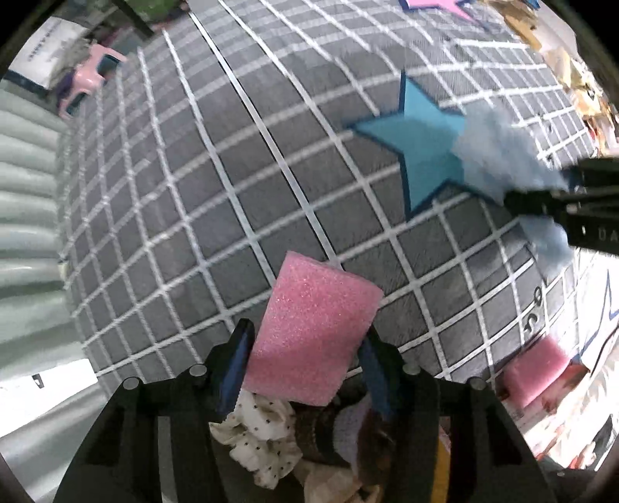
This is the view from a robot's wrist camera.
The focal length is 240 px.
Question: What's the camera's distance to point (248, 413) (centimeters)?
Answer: 12.6

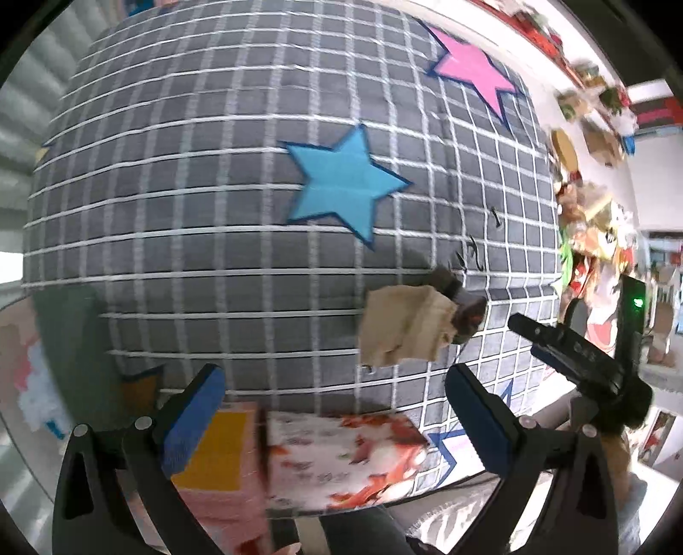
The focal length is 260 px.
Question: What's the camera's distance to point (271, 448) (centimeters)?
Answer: 19.2

